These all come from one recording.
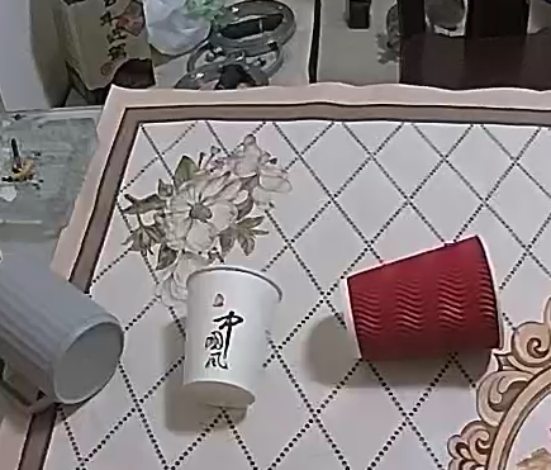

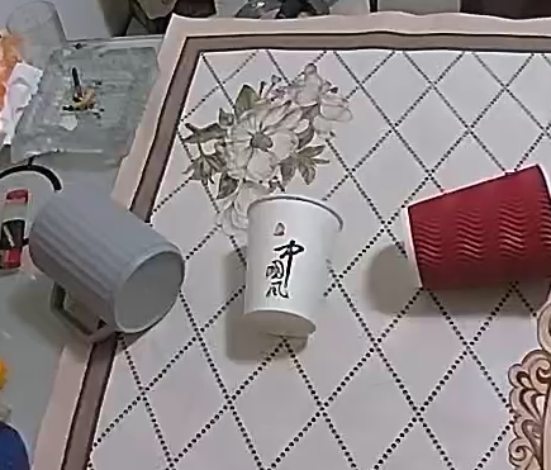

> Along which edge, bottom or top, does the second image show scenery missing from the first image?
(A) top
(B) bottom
(B)
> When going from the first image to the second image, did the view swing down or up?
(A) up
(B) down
(B)
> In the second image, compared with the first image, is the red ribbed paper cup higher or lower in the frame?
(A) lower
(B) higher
(B)
